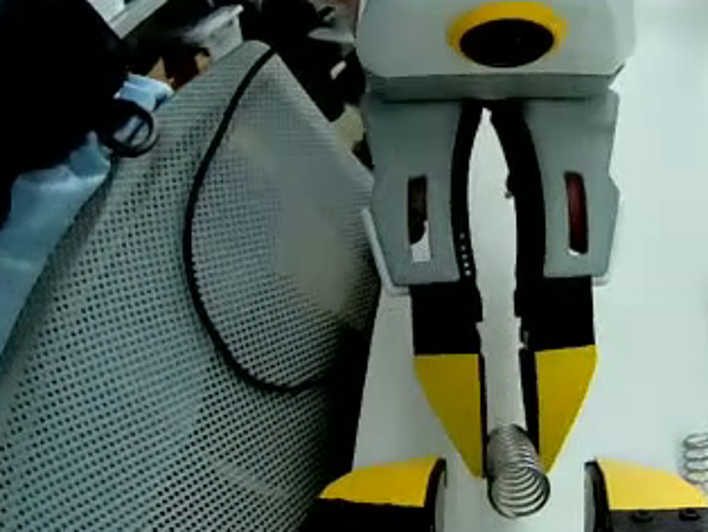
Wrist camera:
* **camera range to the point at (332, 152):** 313 mm
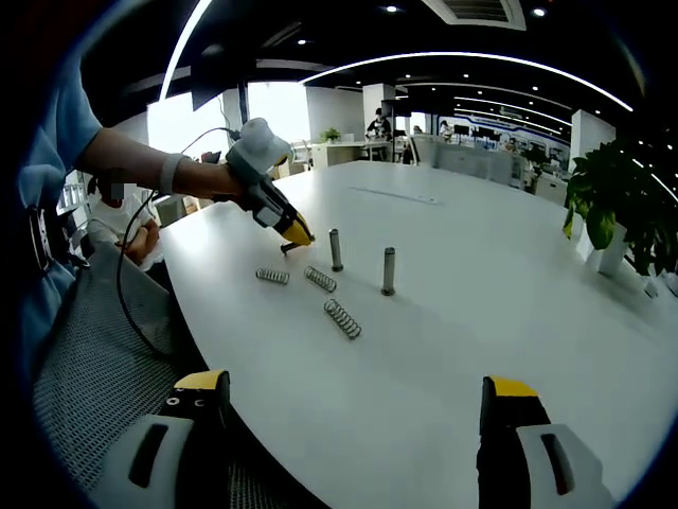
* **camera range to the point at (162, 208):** 1761 mm
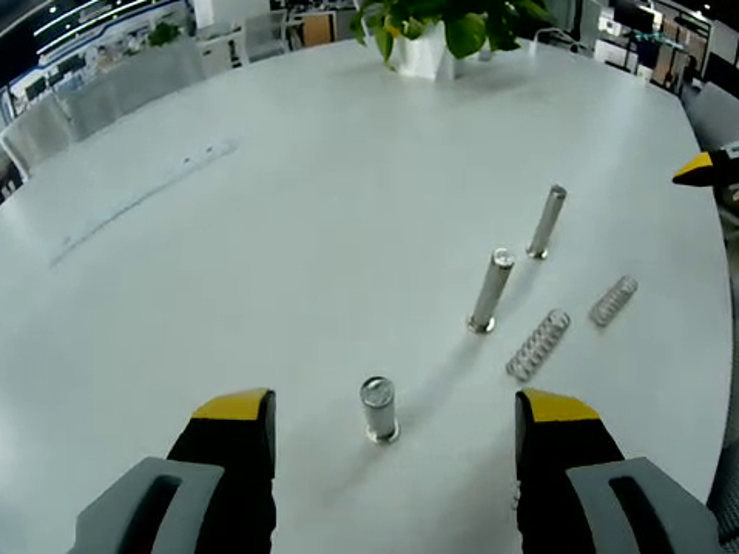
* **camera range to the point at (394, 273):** 220 mm
